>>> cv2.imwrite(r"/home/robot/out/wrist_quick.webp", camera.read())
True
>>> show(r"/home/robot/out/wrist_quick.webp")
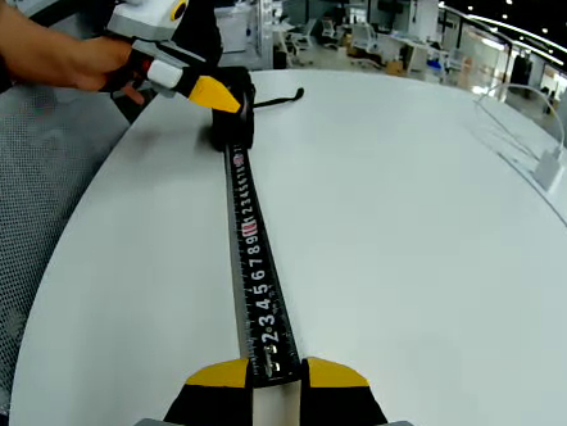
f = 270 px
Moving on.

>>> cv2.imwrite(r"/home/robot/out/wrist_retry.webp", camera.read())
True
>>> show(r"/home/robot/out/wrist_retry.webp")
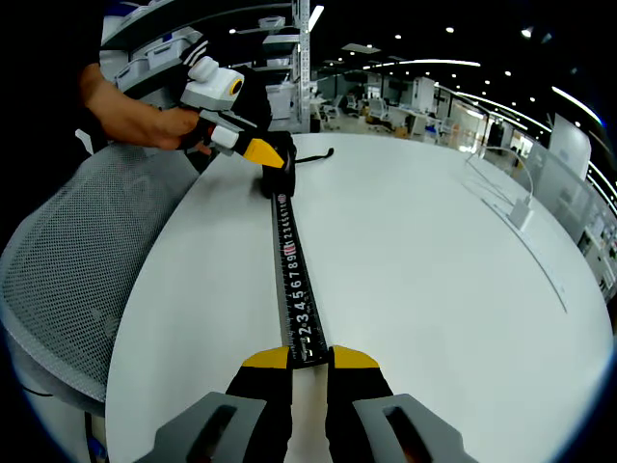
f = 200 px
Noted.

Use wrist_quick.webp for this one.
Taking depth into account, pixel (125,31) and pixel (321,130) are 0.26 m apart.
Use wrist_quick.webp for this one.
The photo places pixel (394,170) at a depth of 0.27 m.
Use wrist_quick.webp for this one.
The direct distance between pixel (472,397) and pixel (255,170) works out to 0.25 m.
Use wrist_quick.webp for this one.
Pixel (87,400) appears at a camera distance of 0.09 m.
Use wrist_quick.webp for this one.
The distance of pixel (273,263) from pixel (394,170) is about 0.18 m.
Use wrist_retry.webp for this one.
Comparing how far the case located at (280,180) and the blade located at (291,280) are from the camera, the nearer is the blade.
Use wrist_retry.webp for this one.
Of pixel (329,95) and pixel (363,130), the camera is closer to pixel (363,130).
